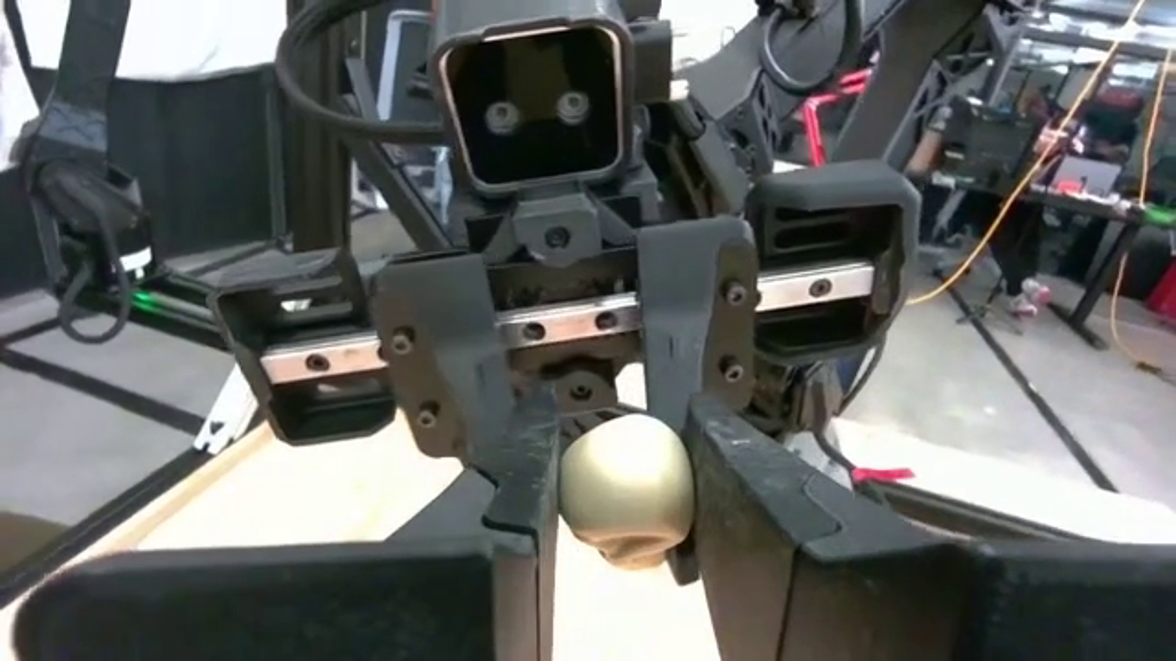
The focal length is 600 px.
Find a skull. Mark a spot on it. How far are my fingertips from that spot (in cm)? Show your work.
Where the fingertips would meet: at (640, 429), depth: about 10.9 cm
Skull: at (627, 480), depth: about 8.8 cm
Forward = object depth - fingertip depth = 8.8 - 10.9 = -2.1 cm
Right of the fingertips: about -0.4 cm
Down from the fingertips: about 0.4 cm
Distance = sqrt(forward^2 + right^2 + down^2) = sqrt((-2.1)^2 + (-0.4)^2 + 0.4^2) = 2.2 cm
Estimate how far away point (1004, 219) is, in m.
3.48
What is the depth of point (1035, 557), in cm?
3.7
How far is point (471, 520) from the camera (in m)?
0.06
